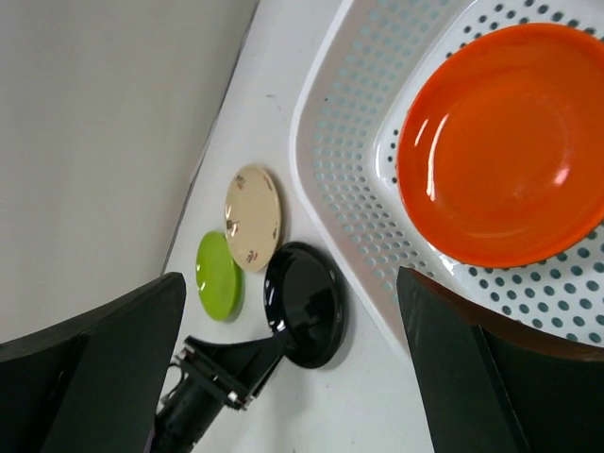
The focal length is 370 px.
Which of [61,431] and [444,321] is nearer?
[61,431]

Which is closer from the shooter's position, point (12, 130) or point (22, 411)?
point (22, 411)

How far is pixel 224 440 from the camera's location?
0.648 metres

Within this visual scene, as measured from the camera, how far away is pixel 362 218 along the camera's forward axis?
0.316 metres

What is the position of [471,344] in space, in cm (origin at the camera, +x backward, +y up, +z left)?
(-8.4, -2.6, -3.8)

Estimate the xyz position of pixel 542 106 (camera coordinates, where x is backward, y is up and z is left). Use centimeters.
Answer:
(-23.2, 7.7, -15.0)

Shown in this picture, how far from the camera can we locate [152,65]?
562mm

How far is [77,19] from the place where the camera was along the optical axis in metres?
0.478

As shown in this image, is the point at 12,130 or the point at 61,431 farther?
the point at 12,130

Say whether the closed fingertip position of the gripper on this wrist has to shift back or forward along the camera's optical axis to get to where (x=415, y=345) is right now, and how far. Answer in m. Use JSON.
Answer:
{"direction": "back", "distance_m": 0.023}

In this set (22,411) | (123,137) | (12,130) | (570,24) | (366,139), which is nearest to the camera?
(22,411)

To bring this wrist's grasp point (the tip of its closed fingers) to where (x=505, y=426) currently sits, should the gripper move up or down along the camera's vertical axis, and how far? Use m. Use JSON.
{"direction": "down", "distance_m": 0.018}

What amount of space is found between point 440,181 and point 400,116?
0.081m

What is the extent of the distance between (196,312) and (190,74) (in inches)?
17.00

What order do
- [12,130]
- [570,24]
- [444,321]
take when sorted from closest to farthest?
1. [444,321]
2. [570,24]
3. [12,130]

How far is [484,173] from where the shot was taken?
264 millimetres

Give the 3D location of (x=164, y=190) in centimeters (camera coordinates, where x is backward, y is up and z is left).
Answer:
(-75.0, 7.9, 28.0)

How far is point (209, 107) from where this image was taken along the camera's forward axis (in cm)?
65.5

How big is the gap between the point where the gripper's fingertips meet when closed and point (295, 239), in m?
0.322

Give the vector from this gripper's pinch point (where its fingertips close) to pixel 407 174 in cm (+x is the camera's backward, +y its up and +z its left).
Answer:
(-14.8, 6.3, -8.8)

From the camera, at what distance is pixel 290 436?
0.492m

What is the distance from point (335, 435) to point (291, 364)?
0.101 metres

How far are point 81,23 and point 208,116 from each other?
230 mm

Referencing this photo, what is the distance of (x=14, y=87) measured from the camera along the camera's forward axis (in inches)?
19.72

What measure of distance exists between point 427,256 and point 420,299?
198 mm

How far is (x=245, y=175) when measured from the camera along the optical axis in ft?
1.783

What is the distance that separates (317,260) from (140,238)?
0.548m
